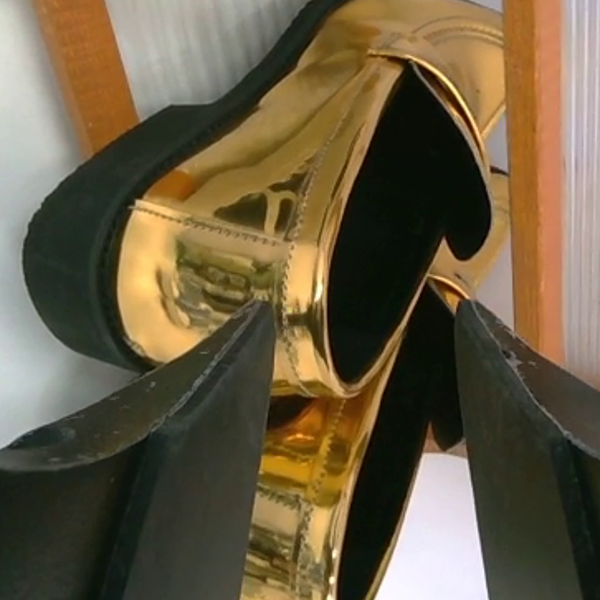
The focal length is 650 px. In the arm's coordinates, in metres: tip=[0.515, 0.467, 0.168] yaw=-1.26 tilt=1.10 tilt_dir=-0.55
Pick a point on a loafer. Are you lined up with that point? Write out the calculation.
Loafer: at (304, 194)
Going straight down, the gripper lands at: (328, 303)
Offset right in the image ~ 0.012 m (measured in the arm's xy plane; from this camera angle, the point appears left of the landing spot)
Offset up in the image ~ 0.022 m
Image right, in the arm's axes = (cos(yaw), sin(yaw)) = (cos(-1.26), sin(-1.26)) = (0.306, -0.952)
Image up, in the arm's axes = (-sin(yaw), cos(yaw)) = (0.952, 0.306)
Move = offset right * image right + offset up * image up = 0.012 * (0.306, -0.952) + 0.022 * (0.952, 0.306) = (0.025, -0.005) m
Target = tip + move = (0.515, 0.467) + (0.025, -0.005) = (0.540, 0.462) m
Length of the move = sqrt(0.025**2 + (-0.005)**2) = 0.025 m
Lined up (within 0.02 m)? 0.025 >= 0.02, so no
